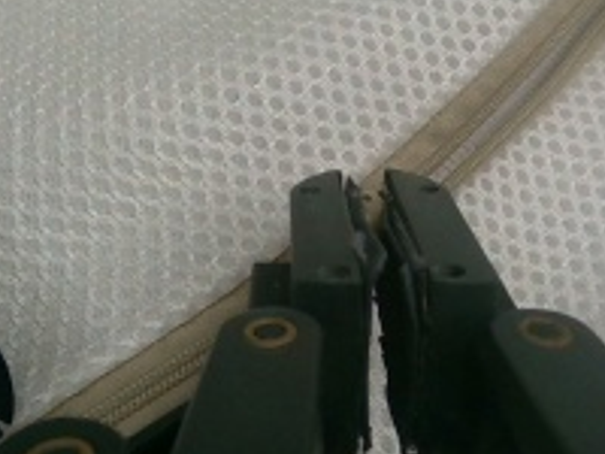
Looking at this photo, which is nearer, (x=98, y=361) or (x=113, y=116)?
(x=98, y=361)

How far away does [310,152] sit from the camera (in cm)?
12.5

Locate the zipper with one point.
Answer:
(579,25)

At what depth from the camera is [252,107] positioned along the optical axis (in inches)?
4.98

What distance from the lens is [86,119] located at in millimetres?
123

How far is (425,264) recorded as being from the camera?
0.235ft

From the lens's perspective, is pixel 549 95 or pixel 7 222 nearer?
pixel 7 222

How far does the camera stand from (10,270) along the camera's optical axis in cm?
11.4

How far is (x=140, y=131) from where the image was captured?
0.402ft

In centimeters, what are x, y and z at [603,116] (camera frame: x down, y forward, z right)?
(-2.3, 13.7, 6.4)

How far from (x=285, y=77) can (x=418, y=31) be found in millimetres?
30

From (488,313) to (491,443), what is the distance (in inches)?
0.53

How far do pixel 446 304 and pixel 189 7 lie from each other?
91 millimetres

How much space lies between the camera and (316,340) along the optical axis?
0.214 ft

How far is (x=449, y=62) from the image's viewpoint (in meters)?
0.134

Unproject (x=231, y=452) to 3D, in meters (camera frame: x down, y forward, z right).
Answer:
(0.017, 0.052, -0.005)

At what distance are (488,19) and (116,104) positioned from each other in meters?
0.079
